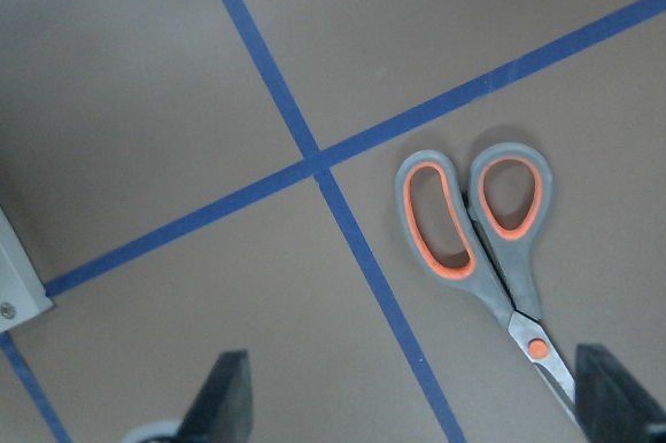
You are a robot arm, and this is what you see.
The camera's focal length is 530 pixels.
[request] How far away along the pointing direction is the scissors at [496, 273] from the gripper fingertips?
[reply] ~12.1 centimeters
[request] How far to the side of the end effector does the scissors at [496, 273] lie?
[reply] right 5.4 centimeters
